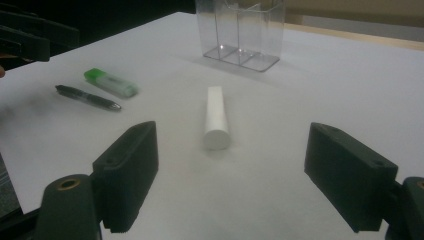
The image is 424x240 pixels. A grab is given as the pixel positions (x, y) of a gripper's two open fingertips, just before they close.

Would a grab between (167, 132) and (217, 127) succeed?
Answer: No

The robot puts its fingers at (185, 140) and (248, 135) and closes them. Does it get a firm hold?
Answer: Yes

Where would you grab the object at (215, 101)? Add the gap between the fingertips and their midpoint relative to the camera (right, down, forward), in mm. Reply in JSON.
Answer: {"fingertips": [[198, 118], [235, 115]], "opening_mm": 43, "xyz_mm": [6, -3, 249]}

